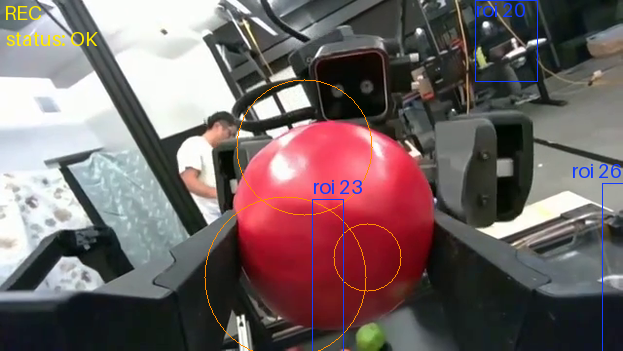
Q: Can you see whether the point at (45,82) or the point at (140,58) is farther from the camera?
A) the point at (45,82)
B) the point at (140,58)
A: B)
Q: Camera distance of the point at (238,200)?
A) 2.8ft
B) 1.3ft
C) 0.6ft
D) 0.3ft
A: D)
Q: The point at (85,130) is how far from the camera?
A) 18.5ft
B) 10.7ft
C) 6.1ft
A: B)
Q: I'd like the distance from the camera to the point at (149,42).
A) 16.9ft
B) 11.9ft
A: B)
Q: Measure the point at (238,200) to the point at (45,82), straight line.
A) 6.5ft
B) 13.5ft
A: B)
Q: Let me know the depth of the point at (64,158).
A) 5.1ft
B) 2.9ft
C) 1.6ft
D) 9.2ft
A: D)
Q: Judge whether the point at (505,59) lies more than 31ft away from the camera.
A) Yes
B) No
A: B)
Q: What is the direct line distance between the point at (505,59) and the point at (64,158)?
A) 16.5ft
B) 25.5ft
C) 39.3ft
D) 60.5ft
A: A)
